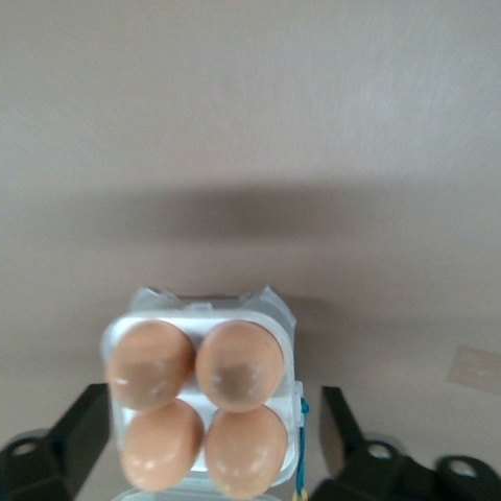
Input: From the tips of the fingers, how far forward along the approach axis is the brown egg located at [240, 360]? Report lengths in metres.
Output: 0.021
